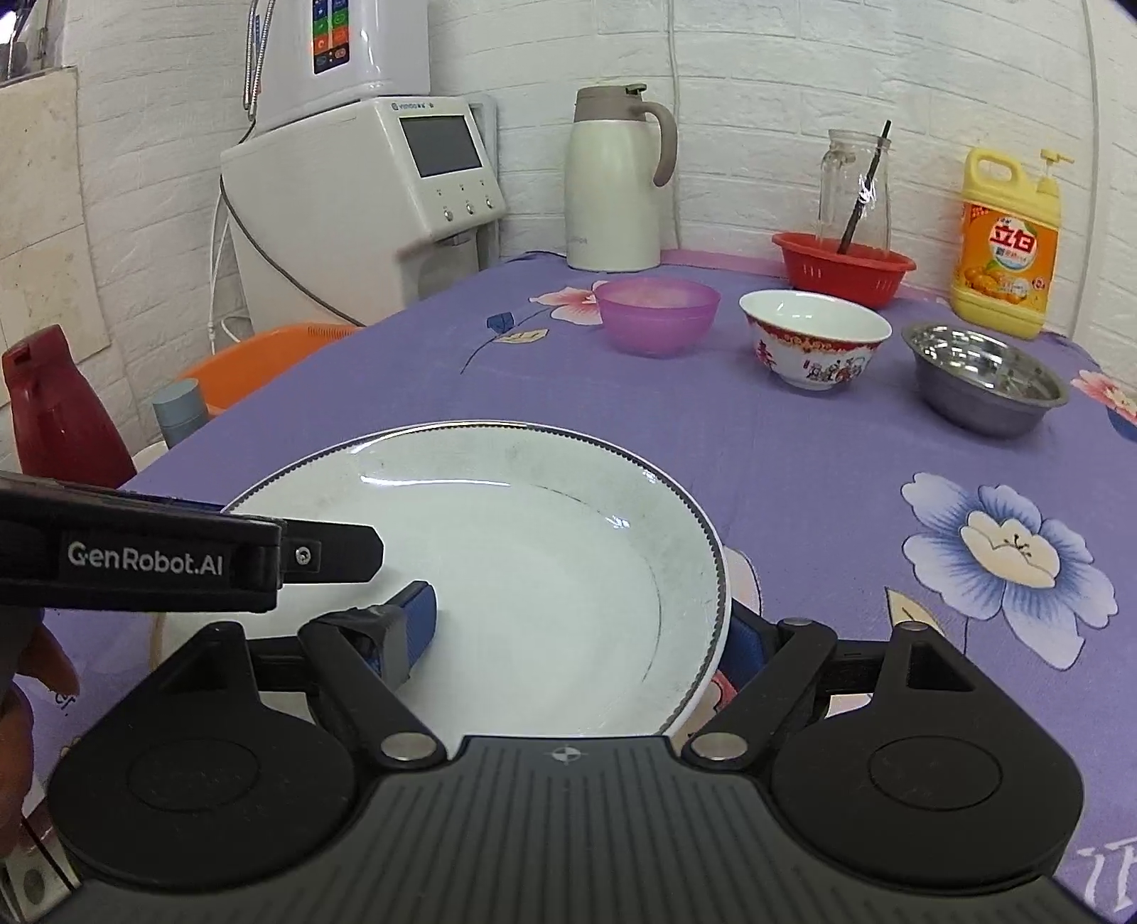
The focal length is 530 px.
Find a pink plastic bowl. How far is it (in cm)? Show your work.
Pixel: (653, 315)
Endpoints: (601, 317), (713, 317)
Span in pixels = 713 - 601 = 112 px
Physical span ≈ 8.6 cm
Depth = focal length × physical span / span in pixels = 530 × 8.6 / 112 = 40.7 cm
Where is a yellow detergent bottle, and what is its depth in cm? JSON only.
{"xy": [1008, 283], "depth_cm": 46.4}
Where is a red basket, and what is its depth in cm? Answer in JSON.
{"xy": [858, 277], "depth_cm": 49.9}
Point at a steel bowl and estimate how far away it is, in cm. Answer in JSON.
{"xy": [973, 392], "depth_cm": 26.4}
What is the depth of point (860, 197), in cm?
48.8
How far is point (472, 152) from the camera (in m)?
0.710
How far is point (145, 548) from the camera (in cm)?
7.3
